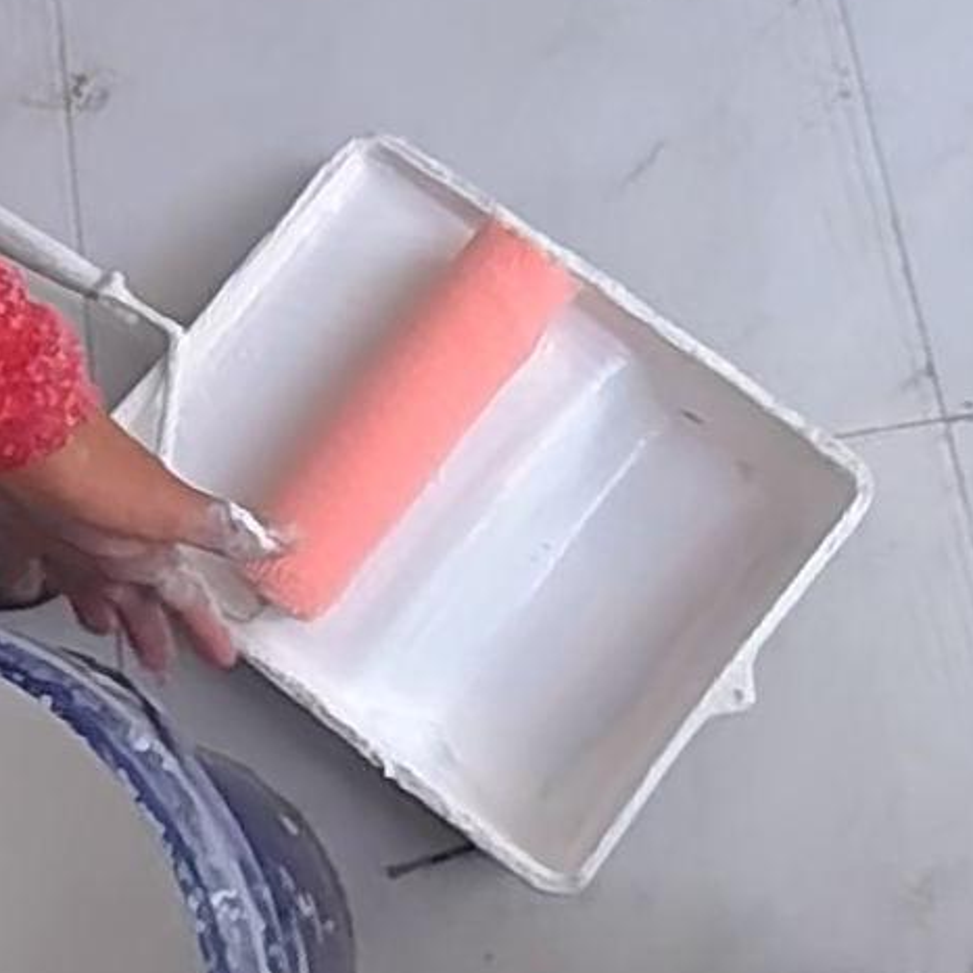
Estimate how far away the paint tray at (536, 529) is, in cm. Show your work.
Edge pixels: (209, 303), (752, 702)
True span ~ 36.9 cm
Span in the image = sqrt((752 - 209)**2 + (702 - 303)**2) = 674 px
Focal length ~ 1440 px
Depth = focal length * true span / span in the image = 1440 * 36.9 / 674 = 78.8 cm
